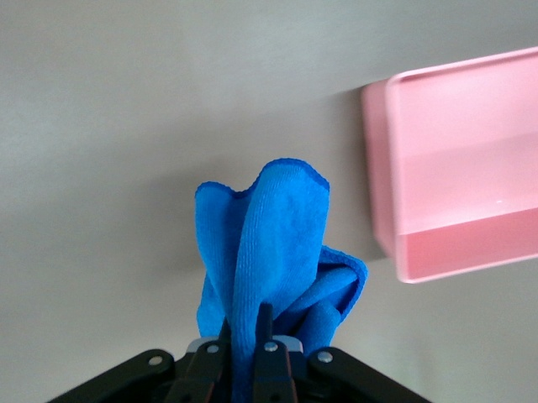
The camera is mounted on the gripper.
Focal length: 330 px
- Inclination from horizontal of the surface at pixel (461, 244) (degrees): 84°
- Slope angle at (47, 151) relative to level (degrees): 0°
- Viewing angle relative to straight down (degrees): 19°
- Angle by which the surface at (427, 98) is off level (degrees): 1°
